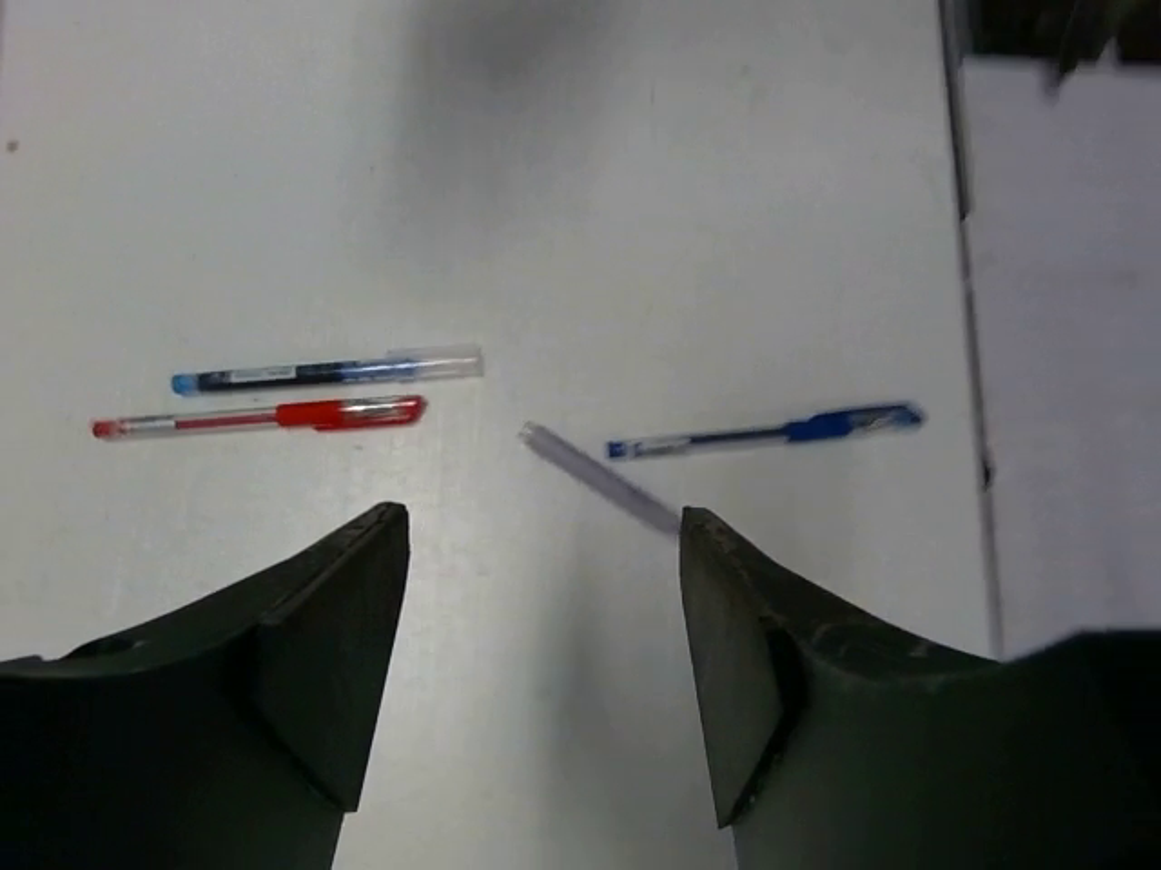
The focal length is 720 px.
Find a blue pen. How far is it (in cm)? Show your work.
Location: (877, 417)
Opposite edges: (608, 454), (921, 413)
Size in the image = sqrt((921 - 608)^2 + (454 - 413)^2) = 316 px
Physical size ≈ 15.0 cm
Depth = focal length * physical size / size in the image = 720 * 15.0 / 316 = 34.2 cm
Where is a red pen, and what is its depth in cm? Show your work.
Location: (336, 415)
Opposite edges: (93, 431), (422, 409)
Size in the image = sqrt((422 - 93)^2 + (431 - 409)^2) = 330 px
Physical size ≈ 15.4 cm
Depth = focal length * physical size / size in the image = 720 * 15.4 / 330 = 33.6 cm
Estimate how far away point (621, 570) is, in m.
0.321
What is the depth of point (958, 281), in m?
0.352
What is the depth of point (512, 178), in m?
0.360
